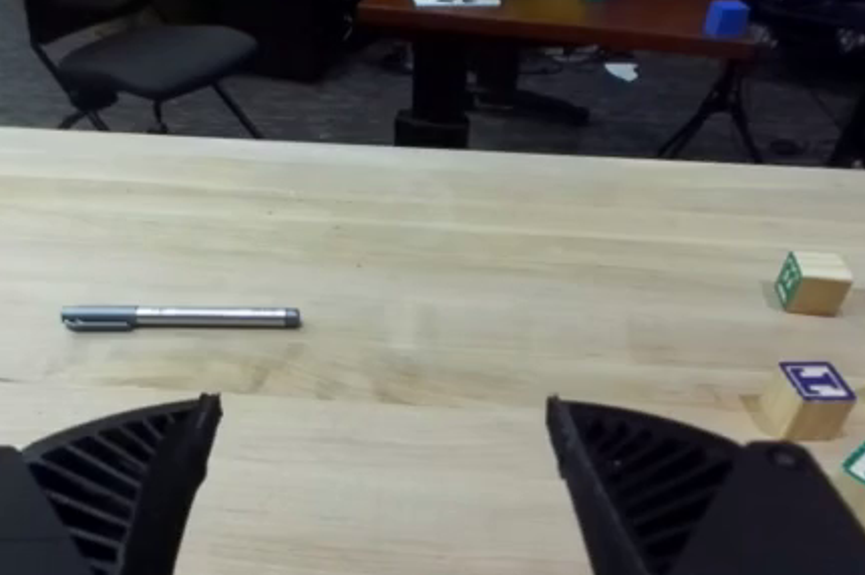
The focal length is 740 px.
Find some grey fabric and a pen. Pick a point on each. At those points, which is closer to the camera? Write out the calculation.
Grey fabric: at (155, 63), depth ≈ 196.0 cm
Pen: at (83, 316), depth ≈ 44.0 cm
Depths: 44.0 < 196.0
Closer: pen
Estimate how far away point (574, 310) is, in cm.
46.7
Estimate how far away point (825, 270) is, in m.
0.456
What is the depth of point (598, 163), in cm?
62.2
